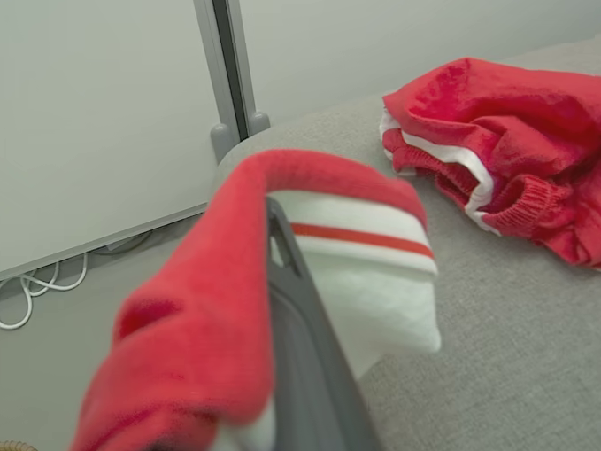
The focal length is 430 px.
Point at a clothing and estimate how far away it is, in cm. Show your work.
Pixel: (559, 152)
Edges: (524, 236), (567, 73)
Span in pixels = √((567 - 524)² + (236 - 73)²) = 169 px
True span ≈ 10.8 cm
Distance from the camera = focal length × true span / span in pixels = 430 × 10.8 / 169 = 27.5 cm
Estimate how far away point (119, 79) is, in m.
0.73
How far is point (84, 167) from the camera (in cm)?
78.3
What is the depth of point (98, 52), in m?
0.70
